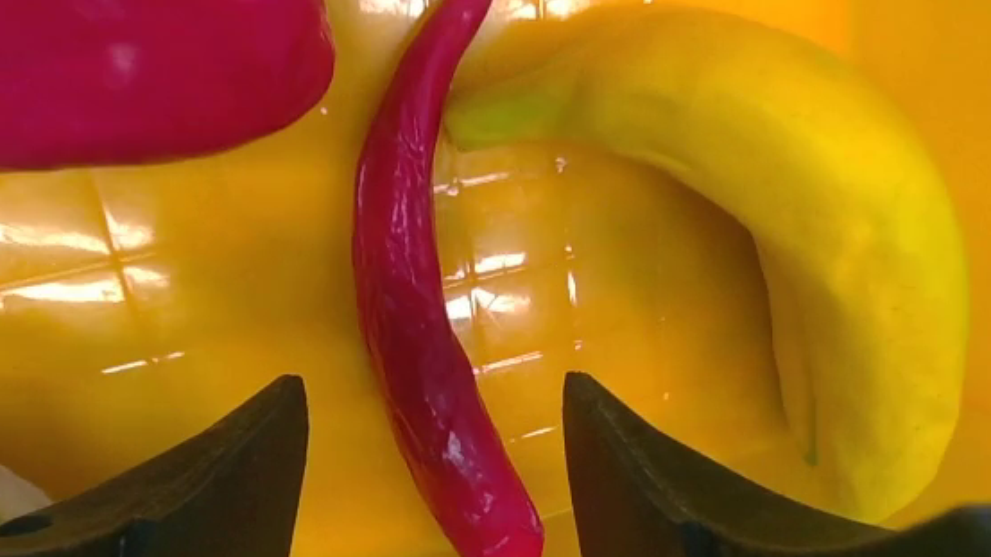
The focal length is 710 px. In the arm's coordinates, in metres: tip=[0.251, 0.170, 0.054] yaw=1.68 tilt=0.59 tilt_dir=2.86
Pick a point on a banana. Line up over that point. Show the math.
Banana: at (753, 115)
Going straight down, the gripper lands at: (418, 361)
Offset right in the image ≈ 0.055 m
Offset up in the image ≈ 0.056 m
Image right, in the arm's axes = (cos(yaw), sin(yaw)) = (cos(1.68), sin(1.68)) = (-0.109, 0.994)
Image up, in the arm's axes = (-sin(yaw), cos(yaw)) = (-0.994, -0.109)
Move = offset right × image right + offset up × image up = 0.055 × (-0.109, 0.994) + 0.056 × (-0.994, -0.109) = (-0.062, 0.049) m
New position = tip + move = (0.251, 0.170) + (-0.062, 0.049) = (0.189, 0.219) m
Length of the move = √((-0.062)² + 0.049²) = 0.079 m
Lined up to begin with (within 0.02 m)? 0.079 ≥ 0.02, so no
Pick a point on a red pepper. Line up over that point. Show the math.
Red pepper: at (450, 446)
Going straight down, the gripper lands at: (418, 361)
Offset right in the image ≈ 0.007 m
Offset up in the image ≈ -0.022 m
Image right, in the arm's axes = (cos(yaw), sin(yaw)) = (cos(1.68), sin(1.68)) = (-0.109, 0.994)
Image up, in the arm's axes = (-sin(yaw), cos(yaw)) = (-0.994, -0.109)
Move = offset right × image right + offset up × image up = 0.007 × (-0.109, 0.994) + (-0.022) × (-0.994, -0.109) = (0.021, 0.009) m
New position = tip + move = (0.251, 0.170) + (0.021, 0.009) = (0.272, 0.179) m
Length of the move = √(0.021² + 0.009²) = 0.023 m
Lined up to begin with (within 0.02 m)? 0.023 ≥ 0.02, so no
